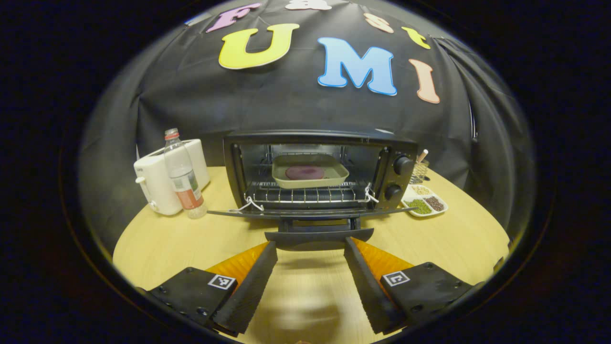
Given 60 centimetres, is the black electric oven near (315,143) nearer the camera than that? Yes
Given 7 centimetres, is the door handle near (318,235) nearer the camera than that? No
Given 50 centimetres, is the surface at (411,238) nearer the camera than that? Yes
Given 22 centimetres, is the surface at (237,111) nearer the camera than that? No
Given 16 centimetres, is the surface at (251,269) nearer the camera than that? Yes
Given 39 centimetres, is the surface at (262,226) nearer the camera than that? Yes
